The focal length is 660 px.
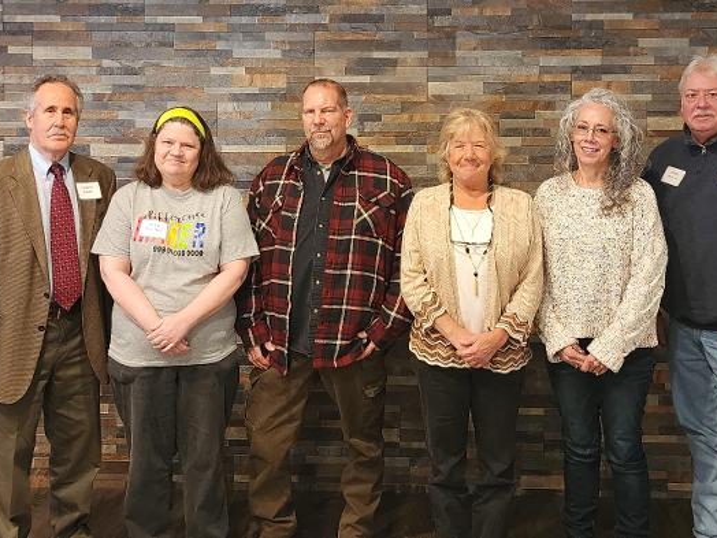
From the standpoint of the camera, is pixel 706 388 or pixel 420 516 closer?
pixel 706 388

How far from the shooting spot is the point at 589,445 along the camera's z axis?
2.23m

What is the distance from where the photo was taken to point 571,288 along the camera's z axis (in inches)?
84.5

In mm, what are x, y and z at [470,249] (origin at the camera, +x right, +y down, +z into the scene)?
(364, -63, 2155)

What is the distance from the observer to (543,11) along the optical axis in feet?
9.25

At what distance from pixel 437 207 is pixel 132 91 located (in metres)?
1.57

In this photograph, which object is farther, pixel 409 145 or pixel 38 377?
pixel 409 145

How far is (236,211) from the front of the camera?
226 centimetres

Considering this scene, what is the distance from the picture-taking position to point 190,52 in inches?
115

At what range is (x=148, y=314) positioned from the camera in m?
2.15

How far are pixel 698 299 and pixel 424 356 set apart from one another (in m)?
0.94

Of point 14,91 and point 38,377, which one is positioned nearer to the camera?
point 38,377

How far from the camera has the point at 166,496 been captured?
230 cm

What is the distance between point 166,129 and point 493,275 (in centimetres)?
117

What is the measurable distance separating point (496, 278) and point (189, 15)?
1806mm

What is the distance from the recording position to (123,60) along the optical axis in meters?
2.94

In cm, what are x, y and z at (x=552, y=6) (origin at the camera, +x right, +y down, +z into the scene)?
(83, -113, 282)

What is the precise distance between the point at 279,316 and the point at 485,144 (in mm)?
920

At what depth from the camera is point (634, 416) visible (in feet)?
7.14

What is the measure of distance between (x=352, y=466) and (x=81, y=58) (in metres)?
2.09

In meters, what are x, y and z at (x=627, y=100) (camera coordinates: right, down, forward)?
(1.16, -0.73, 2.82)
